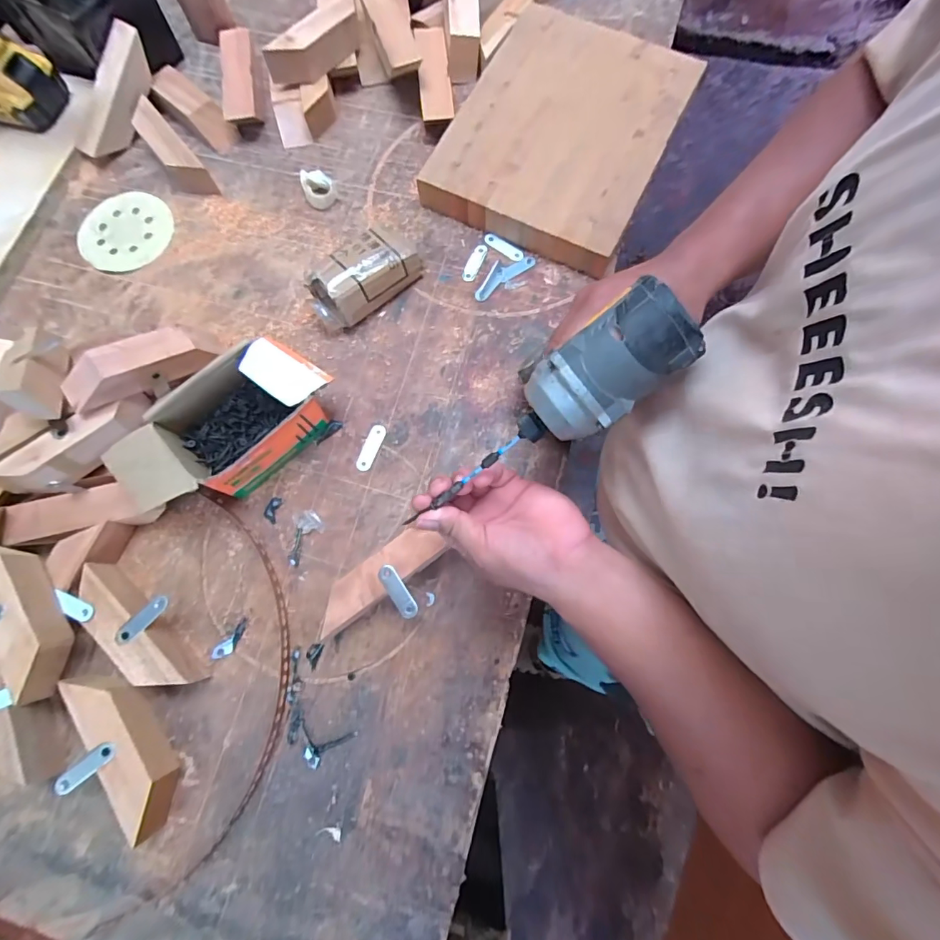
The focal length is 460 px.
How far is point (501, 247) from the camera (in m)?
0.586
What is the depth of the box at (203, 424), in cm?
49.1
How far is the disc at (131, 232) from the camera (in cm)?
60.6
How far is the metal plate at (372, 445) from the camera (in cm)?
52.3
